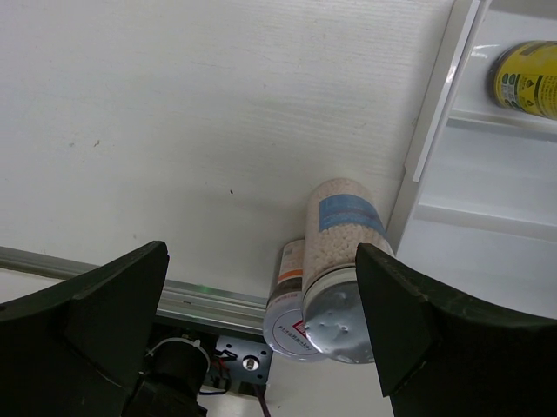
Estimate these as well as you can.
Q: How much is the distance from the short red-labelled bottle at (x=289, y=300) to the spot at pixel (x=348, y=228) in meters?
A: 0.072 meters
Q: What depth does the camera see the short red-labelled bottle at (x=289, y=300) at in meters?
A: 0.247 meters
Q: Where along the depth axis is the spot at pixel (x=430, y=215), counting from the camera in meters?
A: 0.292 meters
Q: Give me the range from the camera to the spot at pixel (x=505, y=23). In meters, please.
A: 0.229 meters
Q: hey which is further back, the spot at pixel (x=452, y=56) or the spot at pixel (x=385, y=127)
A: The spot at pixel (x=385, y=127)
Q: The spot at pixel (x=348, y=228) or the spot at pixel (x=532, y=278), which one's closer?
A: The spot at pixel (x=348, y=228)
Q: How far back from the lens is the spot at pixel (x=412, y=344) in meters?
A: 0.089 meters
